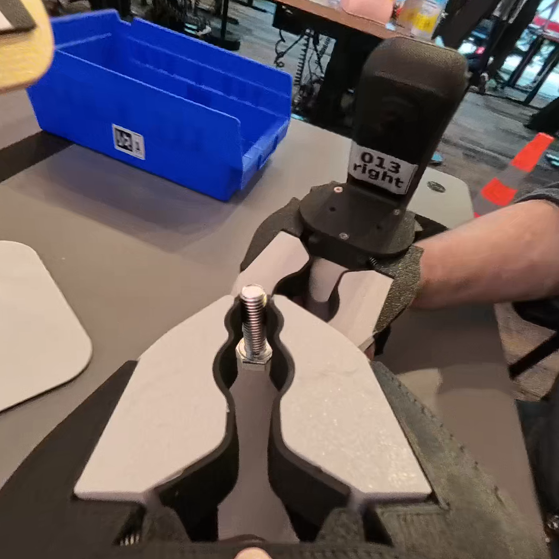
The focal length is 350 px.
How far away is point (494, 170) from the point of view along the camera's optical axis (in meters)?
3.20

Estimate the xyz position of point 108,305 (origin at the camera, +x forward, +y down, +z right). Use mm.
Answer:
(292, 25, -150)

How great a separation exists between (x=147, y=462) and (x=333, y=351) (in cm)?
5.6

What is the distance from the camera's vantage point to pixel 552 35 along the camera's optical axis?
4.50 m

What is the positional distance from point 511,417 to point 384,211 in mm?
242

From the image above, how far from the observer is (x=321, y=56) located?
3.44 m

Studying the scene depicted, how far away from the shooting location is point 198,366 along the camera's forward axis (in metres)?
0.09

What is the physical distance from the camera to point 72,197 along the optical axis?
38.5cm

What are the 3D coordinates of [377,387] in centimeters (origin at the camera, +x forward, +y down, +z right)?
(8.4, 2.7, 2.4)

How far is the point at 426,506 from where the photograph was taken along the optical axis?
5.8 centimetres

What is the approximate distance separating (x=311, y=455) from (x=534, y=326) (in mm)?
2046

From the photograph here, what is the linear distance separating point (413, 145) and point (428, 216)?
16.23 inches

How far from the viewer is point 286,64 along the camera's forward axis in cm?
377.9

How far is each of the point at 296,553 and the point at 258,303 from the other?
0.09 meters

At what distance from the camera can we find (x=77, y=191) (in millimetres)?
395

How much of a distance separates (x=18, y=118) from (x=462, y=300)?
588 millimetres

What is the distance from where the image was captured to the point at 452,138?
355.1cm

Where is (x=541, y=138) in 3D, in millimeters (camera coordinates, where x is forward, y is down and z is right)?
(1325, -448, 869)
